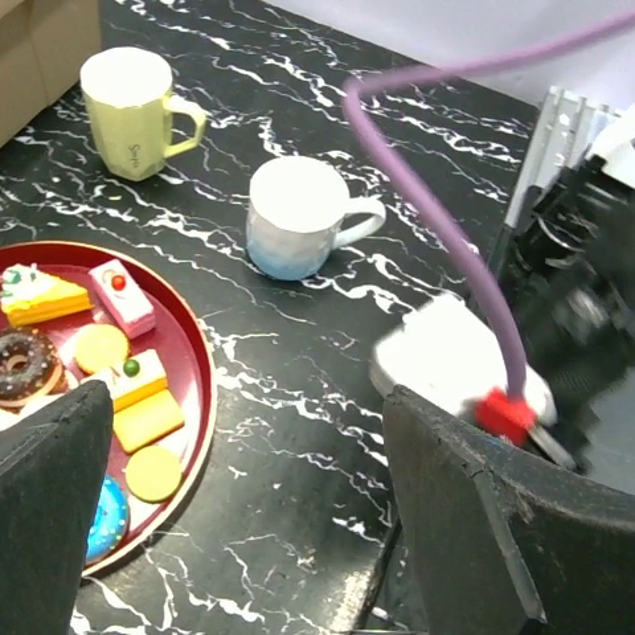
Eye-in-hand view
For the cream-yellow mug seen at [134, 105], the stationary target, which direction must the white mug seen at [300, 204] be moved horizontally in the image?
left
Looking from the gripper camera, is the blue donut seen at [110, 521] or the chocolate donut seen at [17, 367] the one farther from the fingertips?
chocolate donut
